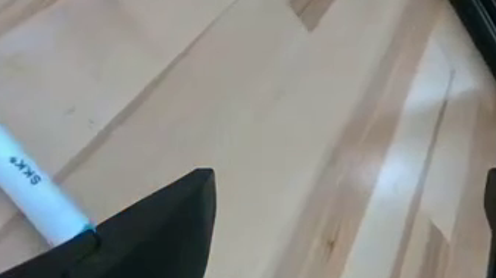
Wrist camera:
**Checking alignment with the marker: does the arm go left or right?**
left

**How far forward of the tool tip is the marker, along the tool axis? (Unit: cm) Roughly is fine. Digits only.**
3

